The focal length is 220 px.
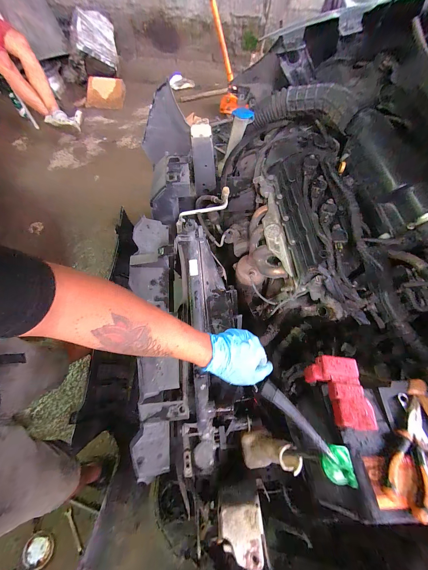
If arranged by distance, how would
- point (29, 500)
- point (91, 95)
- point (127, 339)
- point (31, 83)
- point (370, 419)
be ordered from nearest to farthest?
point (127, 339) → point (370, 419) → point (29, 500) → point (31, 83) → point (91, 95)

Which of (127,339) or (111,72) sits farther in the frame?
(111,72)

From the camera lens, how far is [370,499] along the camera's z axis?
28.7cm

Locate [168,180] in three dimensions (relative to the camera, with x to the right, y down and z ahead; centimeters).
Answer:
(-13.1, -30.2, 62.5)

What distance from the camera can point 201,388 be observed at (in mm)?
424

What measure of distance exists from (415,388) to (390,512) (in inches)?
7.01

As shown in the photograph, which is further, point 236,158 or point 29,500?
point 236,158

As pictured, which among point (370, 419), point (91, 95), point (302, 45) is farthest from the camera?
point (91, 95)

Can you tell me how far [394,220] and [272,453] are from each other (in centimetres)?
55.5

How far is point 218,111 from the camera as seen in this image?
1752 mm

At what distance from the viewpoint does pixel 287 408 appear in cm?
29.5

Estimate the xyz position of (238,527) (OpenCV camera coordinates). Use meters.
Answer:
(0.034, 0.342, 0.306)

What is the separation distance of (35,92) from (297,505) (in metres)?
2.256

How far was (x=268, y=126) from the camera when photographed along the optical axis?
0.746 meters

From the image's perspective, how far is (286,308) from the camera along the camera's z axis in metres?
0.660

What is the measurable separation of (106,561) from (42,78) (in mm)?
2352

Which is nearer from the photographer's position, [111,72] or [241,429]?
[241,429]

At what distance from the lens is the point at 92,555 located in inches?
26.85

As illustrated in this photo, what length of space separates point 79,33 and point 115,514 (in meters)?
2.709

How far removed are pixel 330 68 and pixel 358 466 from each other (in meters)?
1.207

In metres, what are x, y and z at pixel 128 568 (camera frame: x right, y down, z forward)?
(-0.260, 0.863, 0.660)

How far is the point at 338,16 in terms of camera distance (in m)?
0.696

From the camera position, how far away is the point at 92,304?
25.1 centimetres
